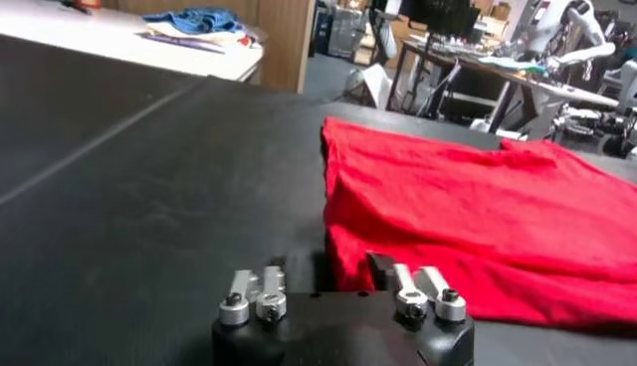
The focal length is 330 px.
Quick one: depth of the scale near 53,221 in inches?
No scale in view, so I can't say.
Point to any shirt.
478,219
Relative to the camera, is the surface at 587,44 farther off than the surface at 374,53? Return a boolean.
False
